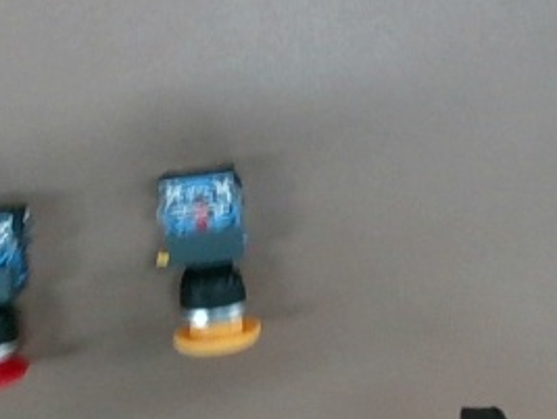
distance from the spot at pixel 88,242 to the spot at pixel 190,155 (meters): 0.063
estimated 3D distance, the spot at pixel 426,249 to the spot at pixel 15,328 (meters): 0.193
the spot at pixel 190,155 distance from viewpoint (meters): 0.374
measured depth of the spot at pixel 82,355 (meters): 0.390
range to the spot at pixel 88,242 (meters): 0.380
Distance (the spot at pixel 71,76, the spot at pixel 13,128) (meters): 0.036
